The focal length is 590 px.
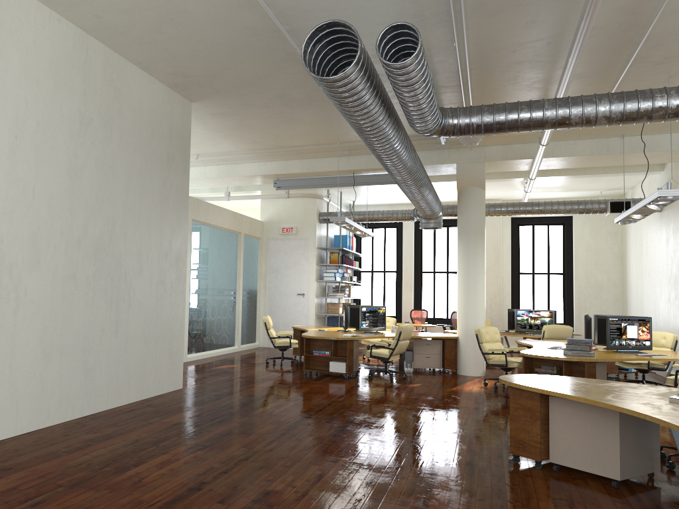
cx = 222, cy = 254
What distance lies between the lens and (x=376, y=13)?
6.16 metres

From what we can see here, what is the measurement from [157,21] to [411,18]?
8.97ft

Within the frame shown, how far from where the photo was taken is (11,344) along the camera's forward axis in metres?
5.76

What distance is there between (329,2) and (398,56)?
3.51ft

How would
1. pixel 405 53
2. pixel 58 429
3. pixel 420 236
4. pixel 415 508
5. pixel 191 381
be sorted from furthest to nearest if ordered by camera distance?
pixel 420 236
pixel 191 381
pixel 58 429
pixel 405 53
pixel 415 508

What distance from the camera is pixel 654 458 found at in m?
4.95

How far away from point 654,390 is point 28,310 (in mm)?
5794

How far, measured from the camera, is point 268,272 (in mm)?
16426

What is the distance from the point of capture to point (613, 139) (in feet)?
34.3

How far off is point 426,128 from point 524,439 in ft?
11.1

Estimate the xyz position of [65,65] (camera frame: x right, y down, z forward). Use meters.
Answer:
(-1.73, -2.09, 6.50)

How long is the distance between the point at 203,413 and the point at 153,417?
2.20 ft

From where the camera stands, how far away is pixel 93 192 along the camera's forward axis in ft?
22.8

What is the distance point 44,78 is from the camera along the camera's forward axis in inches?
244

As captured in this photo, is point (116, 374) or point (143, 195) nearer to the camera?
point (116, 374)

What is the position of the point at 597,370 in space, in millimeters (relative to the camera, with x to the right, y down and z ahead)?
(5283, 1627, 8267)

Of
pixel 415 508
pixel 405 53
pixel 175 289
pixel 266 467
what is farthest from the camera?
pixel 175 289

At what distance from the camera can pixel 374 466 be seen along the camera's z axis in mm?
5129

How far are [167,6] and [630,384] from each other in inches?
228

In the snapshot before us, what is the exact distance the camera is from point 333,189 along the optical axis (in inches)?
612

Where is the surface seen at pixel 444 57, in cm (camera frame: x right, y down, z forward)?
(273, -242, 722)

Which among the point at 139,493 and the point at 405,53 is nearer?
the point at 139,493

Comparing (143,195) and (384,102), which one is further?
(143,195)
